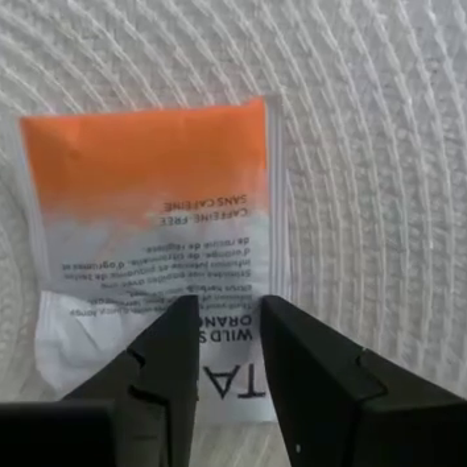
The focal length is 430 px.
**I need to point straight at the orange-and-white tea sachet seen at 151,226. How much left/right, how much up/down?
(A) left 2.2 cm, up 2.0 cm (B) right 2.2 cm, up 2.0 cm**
(A)

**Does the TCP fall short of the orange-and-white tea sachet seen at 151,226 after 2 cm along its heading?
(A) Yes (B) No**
(B)

